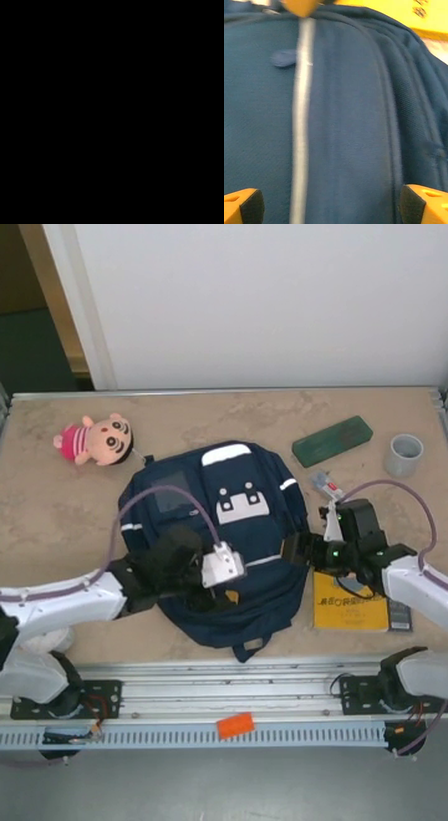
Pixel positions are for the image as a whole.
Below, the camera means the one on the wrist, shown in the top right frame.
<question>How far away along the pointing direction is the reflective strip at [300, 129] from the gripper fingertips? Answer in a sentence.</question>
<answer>Only counting the approach direction, the reflective strip at [300, 129] is forward of the fingertip plane by 3.9 centimetres.</answer>
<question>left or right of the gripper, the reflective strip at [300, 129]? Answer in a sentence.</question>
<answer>To grasp the reflective strip at [300, 129], the jaws have to slide left.</answer>
